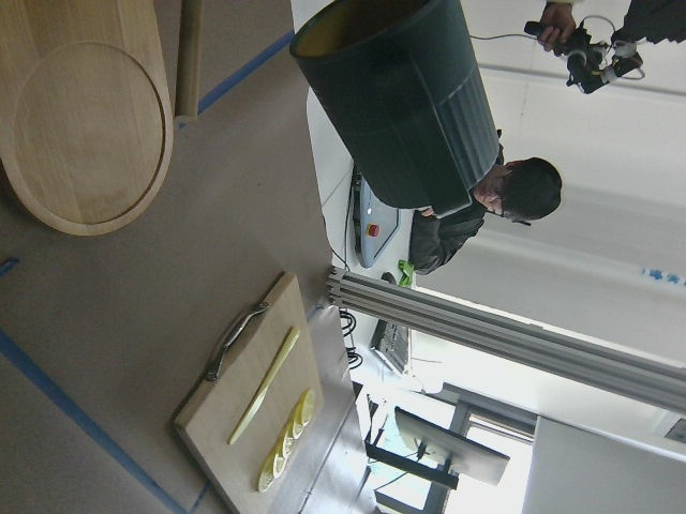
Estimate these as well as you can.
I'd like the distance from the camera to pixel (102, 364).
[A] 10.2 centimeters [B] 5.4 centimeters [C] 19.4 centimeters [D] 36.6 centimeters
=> [D] 36.6 centimeters
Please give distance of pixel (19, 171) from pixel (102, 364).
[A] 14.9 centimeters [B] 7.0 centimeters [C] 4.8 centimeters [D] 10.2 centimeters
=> [A] 14.9 centimeters
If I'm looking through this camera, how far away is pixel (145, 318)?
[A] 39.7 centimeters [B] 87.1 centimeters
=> [A] 39.7 centimeters
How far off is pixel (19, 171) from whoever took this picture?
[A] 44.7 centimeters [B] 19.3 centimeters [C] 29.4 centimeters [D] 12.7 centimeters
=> [C] 29.4 centimeters
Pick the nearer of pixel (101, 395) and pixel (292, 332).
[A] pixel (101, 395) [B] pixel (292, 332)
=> [A] pixel (101, 395)
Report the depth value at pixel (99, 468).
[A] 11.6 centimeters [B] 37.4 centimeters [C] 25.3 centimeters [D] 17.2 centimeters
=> [B] 37.4 centimeters
